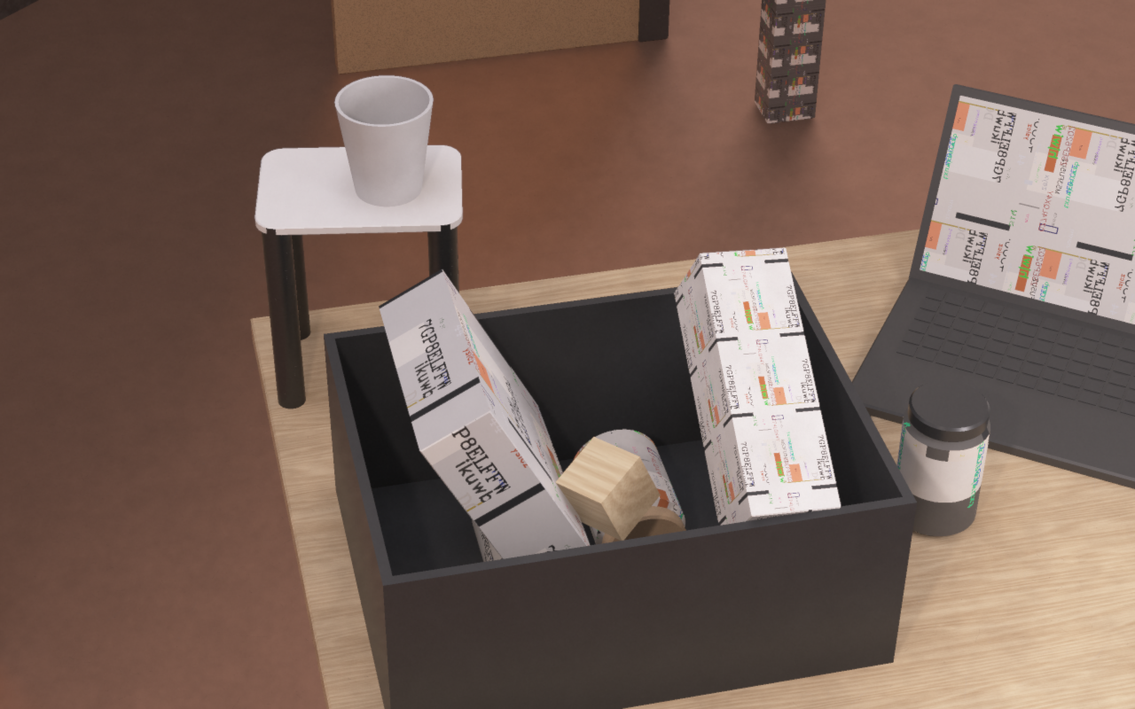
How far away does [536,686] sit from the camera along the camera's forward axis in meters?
1.60

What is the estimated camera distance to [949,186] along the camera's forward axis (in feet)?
6.68

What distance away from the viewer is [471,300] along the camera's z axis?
2049 millimetres

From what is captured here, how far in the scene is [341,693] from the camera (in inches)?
64.75

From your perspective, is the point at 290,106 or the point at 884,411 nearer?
the point at 884,411

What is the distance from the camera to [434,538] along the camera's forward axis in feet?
5.84

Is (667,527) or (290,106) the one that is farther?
(290,106)

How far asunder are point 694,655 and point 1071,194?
65.6cm

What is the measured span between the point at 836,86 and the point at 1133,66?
0.61 m

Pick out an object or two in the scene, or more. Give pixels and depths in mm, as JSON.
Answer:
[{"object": "jar", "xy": [944, 455], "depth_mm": 1728}, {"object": "cup", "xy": [386, 136], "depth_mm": 1766}]

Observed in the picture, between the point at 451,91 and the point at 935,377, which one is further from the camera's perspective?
the point at 451,91

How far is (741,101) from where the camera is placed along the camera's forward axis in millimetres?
4100

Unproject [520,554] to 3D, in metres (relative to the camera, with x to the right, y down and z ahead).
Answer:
(-0.035, 0.150, 1.594)

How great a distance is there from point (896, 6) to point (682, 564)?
3043mm

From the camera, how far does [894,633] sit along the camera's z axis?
1.65 metres

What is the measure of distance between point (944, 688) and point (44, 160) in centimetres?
266.0

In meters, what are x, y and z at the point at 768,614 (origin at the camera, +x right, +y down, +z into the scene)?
(0.152, 0.197, 1.608)

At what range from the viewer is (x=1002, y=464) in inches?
73.42
